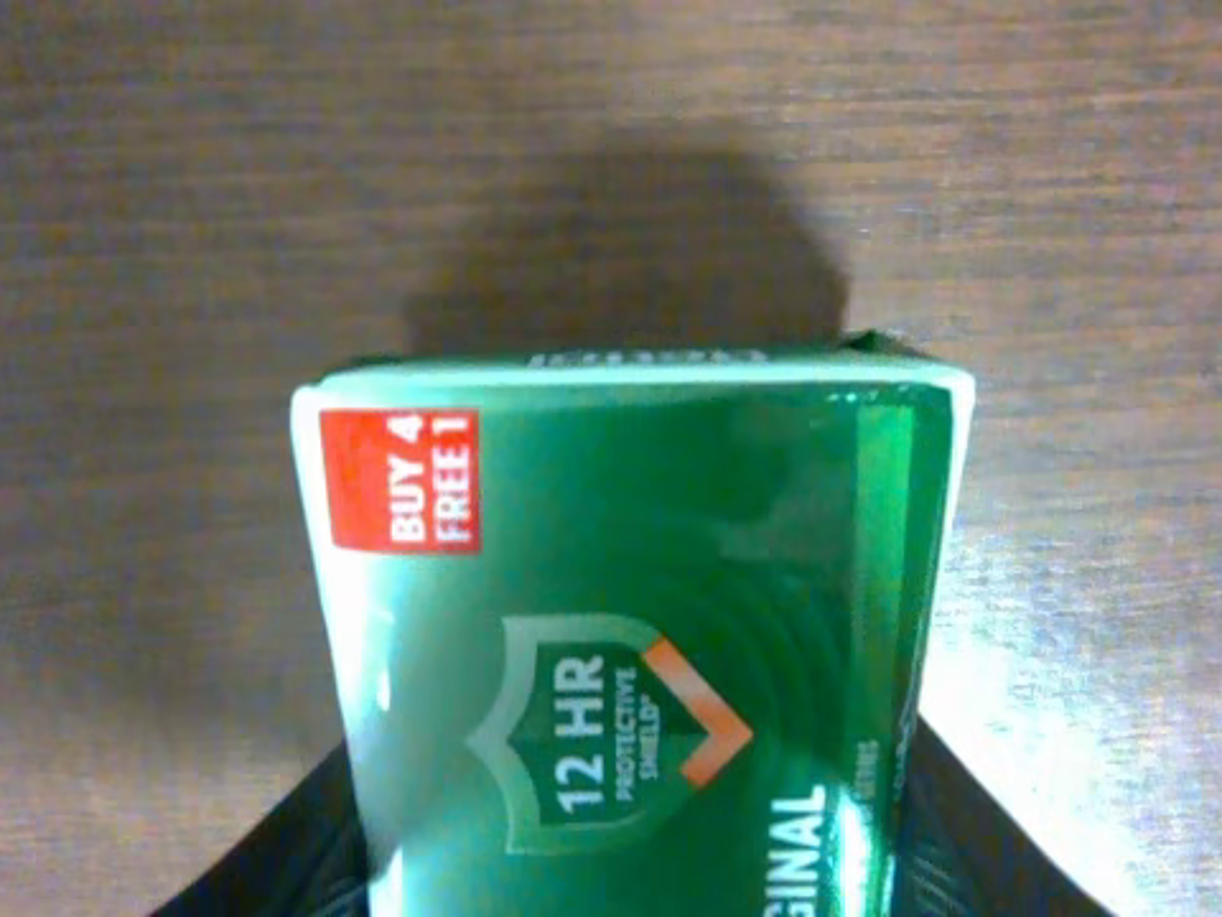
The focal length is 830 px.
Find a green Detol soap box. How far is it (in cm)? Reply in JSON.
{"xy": [625, 531], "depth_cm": 6.4}
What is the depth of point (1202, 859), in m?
0.112
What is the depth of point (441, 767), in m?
0.069
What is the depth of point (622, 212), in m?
0.089
